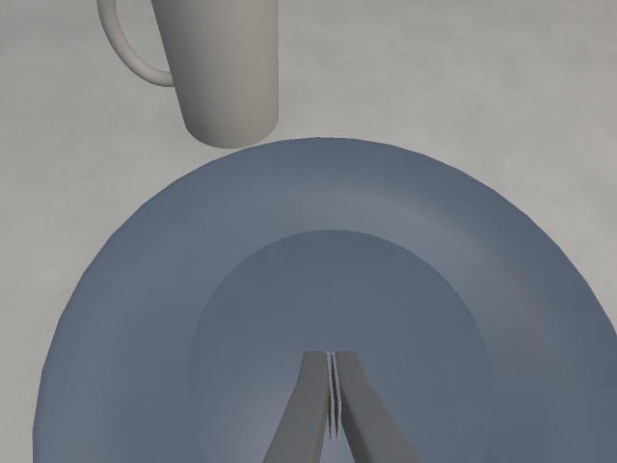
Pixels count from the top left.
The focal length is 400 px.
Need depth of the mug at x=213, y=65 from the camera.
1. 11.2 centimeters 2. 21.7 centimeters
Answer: 2
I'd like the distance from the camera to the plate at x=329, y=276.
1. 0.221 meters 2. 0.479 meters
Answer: 1
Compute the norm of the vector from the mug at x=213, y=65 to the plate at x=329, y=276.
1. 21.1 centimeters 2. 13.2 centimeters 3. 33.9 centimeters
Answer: 2
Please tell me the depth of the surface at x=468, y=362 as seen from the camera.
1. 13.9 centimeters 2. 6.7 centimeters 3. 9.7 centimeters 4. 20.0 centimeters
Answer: 4
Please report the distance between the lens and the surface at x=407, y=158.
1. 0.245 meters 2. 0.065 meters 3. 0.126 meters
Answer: 1
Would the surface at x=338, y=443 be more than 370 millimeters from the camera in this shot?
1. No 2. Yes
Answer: 1
